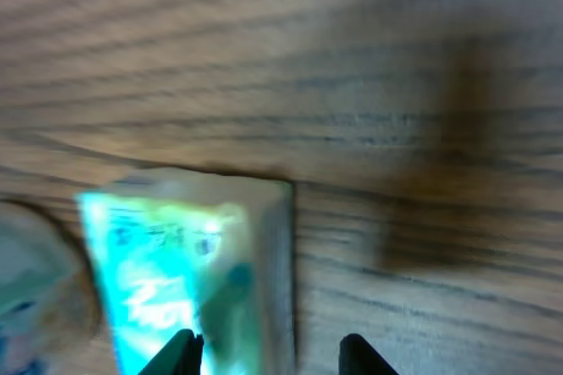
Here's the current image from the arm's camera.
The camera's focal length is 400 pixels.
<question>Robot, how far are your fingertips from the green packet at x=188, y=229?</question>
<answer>About 3.7 cm</answer>
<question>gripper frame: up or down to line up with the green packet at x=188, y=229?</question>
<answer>Up</answer>
